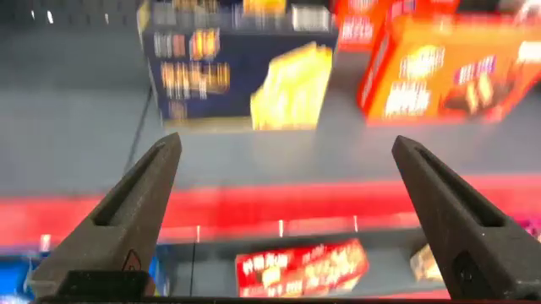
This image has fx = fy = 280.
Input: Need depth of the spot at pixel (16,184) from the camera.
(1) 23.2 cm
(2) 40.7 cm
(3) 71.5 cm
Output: 1
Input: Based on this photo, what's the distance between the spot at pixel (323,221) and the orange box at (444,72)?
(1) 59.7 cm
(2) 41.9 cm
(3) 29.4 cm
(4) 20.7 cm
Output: 4
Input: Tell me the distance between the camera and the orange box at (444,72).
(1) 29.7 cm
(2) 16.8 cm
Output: 1
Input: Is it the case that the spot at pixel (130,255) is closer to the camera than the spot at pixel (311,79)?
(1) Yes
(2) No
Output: 1
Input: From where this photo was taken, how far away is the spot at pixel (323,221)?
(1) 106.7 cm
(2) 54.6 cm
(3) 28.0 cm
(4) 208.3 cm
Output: 3
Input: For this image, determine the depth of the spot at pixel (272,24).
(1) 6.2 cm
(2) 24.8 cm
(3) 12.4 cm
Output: 2
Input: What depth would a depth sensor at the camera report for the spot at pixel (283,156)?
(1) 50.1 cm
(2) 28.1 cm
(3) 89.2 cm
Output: 2
